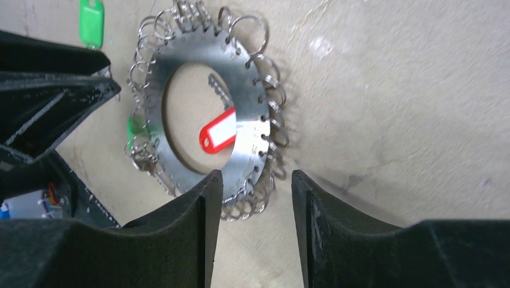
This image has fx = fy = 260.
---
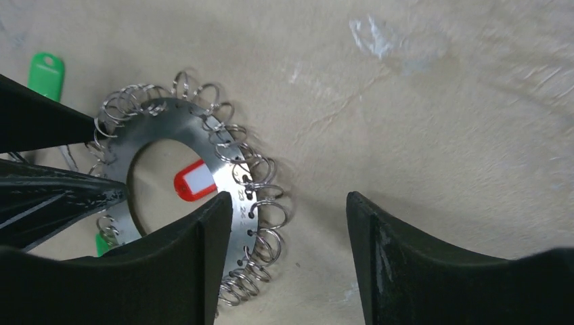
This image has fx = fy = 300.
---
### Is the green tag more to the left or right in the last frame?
left

